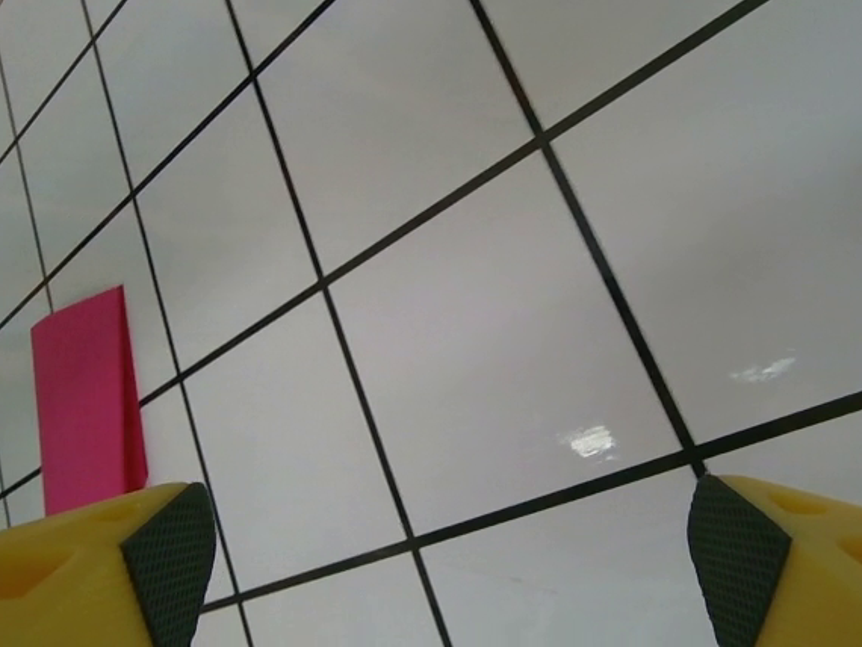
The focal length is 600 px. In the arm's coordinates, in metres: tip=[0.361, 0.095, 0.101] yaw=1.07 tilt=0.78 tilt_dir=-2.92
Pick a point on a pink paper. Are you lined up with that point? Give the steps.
Pink paper: pixel (91, 428)
Going straight down, the gripper lands at: (624, 434)
Offset right in the picture ≈ -0.283 m
Offset up in the picture ≈ -0.015 m
Picture right, in the arm's axes = (cos(yaw), sin(yaw)) = (cos(1.07), sin(1.07)) = (0.480, 0.877)
Picture up, in the arm's axes = (-sin(yaw), cos(yaw)) = (-0.877, 0.480)
Move = offset right · picture right + offset up · picture up = -0.283 · (0.480, 0.877) + (-0.015) · (-0.877, 0.480) = (-0.123, -0.255) m
New position = tip + move = (0.361, 0.095) + (-0.123, -0.255) = (0.238, -0.160) m
Length of the move = √((-0.123)² + (-0.255)²) = 0.283 m
Lined up (within 0.02 m)? 0.283 ≥ 0.02, so no
